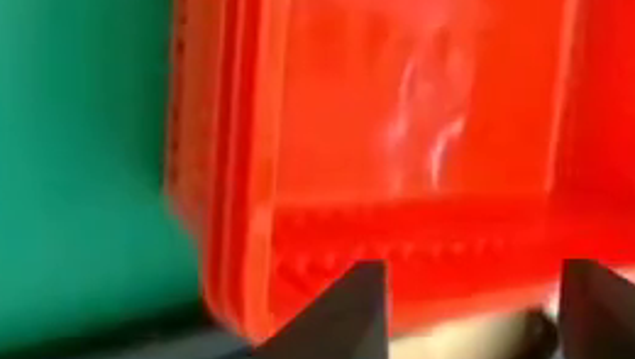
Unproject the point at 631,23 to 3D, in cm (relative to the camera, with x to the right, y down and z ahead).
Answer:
(9.8, -4.9, 23.8)

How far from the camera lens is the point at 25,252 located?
0.181 m

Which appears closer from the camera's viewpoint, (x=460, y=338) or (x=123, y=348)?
(x=123, y=348)

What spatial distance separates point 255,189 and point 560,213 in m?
0.132

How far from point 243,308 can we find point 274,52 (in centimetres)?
4.5

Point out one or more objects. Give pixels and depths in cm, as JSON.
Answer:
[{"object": "red-pink basket", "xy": [465, 30], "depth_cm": 23.1}]

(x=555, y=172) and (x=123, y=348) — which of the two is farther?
(x=555, y=172)

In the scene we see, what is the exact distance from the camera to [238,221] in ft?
0.456

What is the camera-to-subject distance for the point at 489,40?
0.778 feet

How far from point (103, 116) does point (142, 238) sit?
0.101 feet

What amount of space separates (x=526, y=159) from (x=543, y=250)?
60mm

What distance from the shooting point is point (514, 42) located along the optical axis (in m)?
0.242

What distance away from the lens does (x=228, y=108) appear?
137mm

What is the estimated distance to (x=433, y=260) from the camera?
18.4 cm

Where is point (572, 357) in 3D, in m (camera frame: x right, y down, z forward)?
(0.032, 0.022, 0.097)

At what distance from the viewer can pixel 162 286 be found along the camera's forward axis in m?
0.200

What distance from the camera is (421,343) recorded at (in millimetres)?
249

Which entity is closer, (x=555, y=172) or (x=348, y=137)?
(x=348, y=137)
